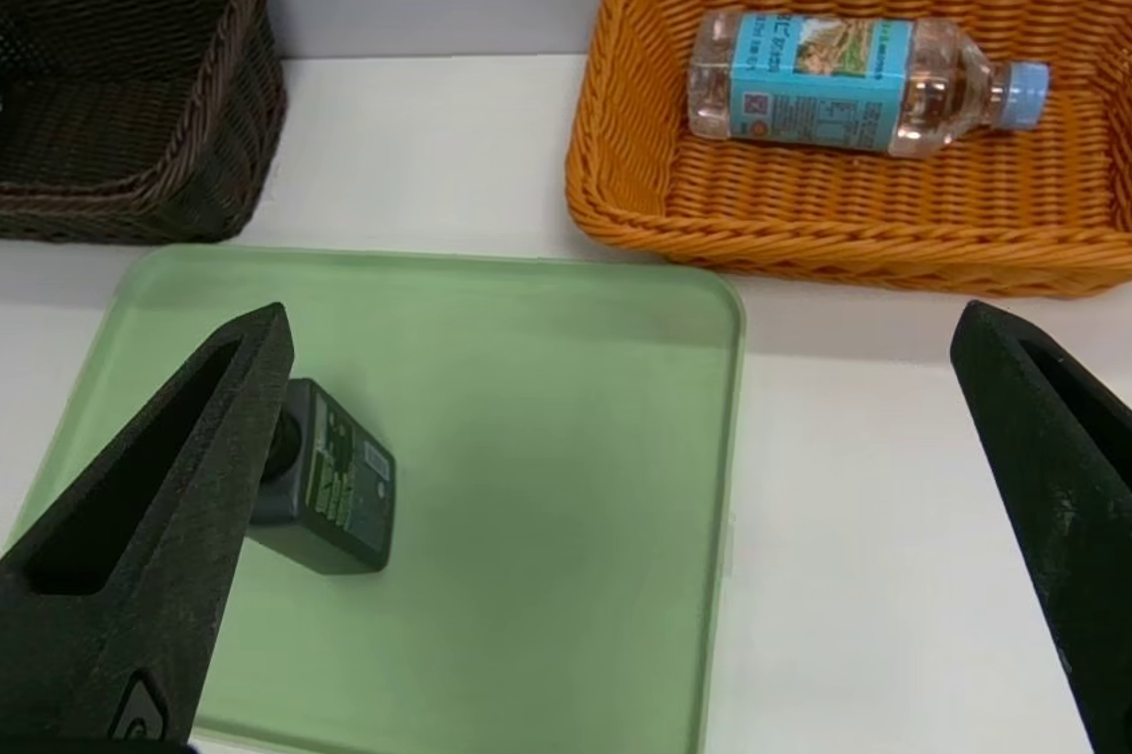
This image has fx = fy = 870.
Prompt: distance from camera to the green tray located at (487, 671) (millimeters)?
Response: Measured from the camera, the green tray located at (487, 671) is 402 mm away.

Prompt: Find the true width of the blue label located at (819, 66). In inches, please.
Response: Side to side, the width of the blue label located at (819, 66) is about 3.3 in.

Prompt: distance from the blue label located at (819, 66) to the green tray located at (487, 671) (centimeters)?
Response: The actual distance between the blue label located at (819, 66) and the green tray located at (487, 671) is close to 33.6 cm.

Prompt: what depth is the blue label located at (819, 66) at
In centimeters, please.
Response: The distance from the camera to the blue label located at (819, 66) is 43.2 cm.

